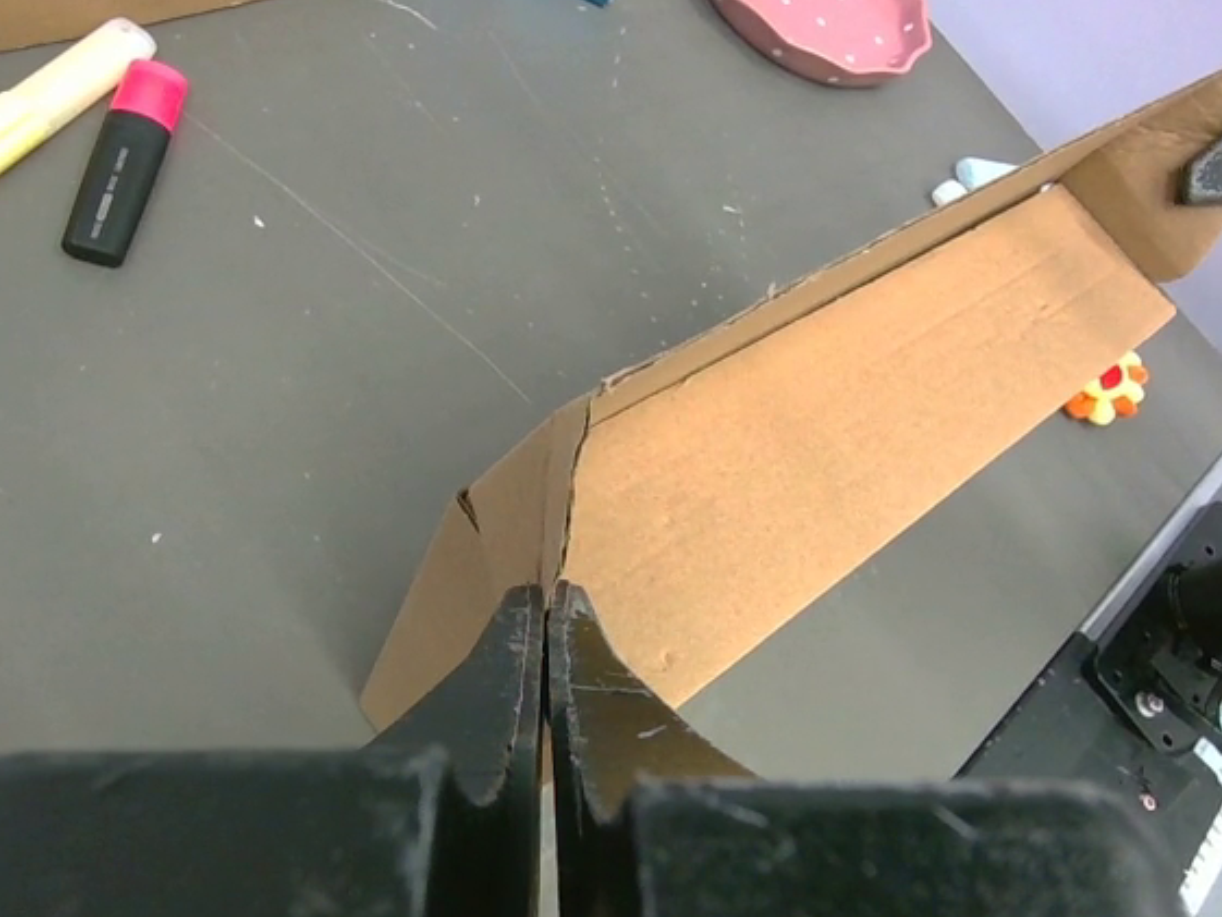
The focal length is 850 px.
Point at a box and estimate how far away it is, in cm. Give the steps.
Pixel: (737, 469)
Edge pixels: (737, 316), (904, 529)
Apparent size = √((904 − 737)² + (529 − 316)²) = 271 px
Physical size ≈ 6.4 cm
Depth = focal length × physical size / apparent size = 850 × 6.4 / 271 = 20.1 cm
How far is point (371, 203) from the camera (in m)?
0.419
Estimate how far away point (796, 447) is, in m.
0.201
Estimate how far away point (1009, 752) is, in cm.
42.0
